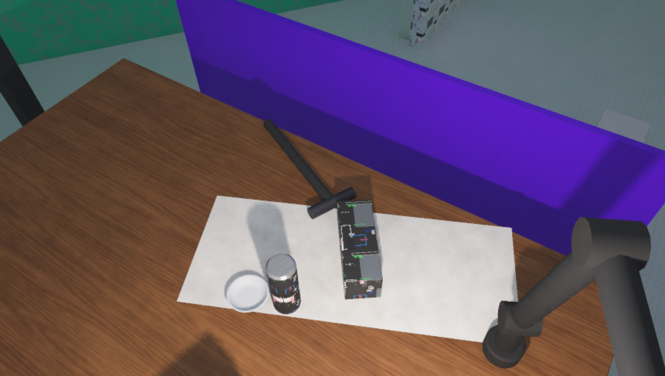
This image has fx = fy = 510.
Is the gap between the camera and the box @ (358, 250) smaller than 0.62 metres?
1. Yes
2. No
2
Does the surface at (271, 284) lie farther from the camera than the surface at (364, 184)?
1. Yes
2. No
2
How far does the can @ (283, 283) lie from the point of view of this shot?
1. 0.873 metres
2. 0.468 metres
1
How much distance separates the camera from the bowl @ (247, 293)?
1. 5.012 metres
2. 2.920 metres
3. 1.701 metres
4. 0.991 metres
4
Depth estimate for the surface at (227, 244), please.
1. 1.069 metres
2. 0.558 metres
1
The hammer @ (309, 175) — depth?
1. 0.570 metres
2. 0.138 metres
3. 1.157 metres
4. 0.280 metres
3
